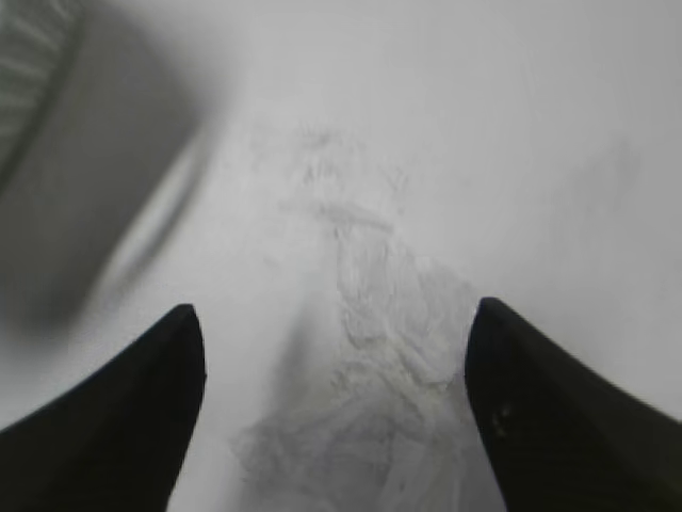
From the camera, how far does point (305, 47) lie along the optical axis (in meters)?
0.21

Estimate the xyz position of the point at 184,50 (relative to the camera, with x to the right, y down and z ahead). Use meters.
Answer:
(-0.064, -0.075, 0.211)

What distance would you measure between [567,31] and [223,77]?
13.6cm

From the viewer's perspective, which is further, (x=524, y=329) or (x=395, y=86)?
(x=395, y=86)

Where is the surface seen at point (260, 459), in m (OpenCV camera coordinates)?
(-0.031, 0.082, 0.194)

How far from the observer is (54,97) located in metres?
0.21

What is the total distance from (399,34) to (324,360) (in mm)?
130

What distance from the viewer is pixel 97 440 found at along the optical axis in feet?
0.23

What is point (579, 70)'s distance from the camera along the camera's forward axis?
0.21 m

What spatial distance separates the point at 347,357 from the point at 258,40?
0.13 meters

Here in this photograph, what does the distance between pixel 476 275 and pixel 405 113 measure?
67mm

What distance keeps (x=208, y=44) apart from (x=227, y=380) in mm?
132

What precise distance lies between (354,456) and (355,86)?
0.14 metres

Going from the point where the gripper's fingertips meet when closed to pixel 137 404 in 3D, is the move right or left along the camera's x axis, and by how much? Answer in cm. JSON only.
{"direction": "left", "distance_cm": 3.2}

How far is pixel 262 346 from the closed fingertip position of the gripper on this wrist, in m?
0.08

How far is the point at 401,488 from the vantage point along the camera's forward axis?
193mm

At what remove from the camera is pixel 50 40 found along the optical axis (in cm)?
21.1

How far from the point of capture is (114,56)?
21.1 centimetres

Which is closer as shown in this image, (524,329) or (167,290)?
(524,329)

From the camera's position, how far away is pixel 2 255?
20.4 centimetres

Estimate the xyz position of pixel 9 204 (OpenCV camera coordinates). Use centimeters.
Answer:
(-13.1, -1.3, 20.6)

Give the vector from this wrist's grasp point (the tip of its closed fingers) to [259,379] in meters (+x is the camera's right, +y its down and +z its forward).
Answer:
(-0.030, 0.028, 0.075)

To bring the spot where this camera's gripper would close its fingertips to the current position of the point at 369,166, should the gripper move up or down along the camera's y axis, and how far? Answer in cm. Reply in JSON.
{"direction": "up", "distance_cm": 5.2}

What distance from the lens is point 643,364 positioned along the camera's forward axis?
0.647 feet

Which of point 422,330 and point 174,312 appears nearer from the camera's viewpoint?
point 174,312
